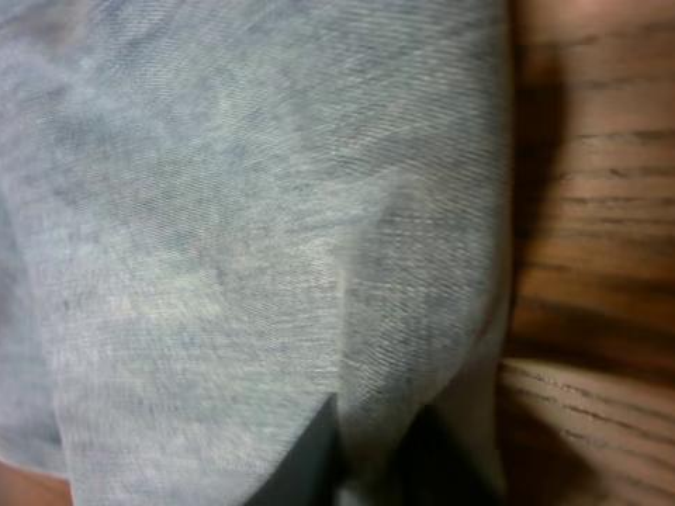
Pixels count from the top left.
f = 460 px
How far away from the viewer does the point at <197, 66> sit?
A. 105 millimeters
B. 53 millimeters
A. 105 millimeters
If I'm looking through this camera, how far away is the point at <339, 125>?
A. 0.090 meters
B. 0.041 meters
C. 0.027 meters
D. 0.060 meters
A. 0.090 meters
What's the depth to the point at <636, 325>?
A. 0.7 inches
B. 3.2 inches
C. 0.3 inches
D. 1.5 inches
B. 3.2 inches
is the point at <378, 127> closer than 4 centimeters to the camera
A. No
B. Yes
A. No
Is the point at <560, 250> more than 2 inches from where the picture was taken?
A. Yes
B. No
A. Yes
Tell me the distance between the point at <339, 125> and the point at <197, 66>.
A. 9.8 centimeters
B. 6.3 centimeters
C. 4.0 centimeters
C. 4.0 centimeters
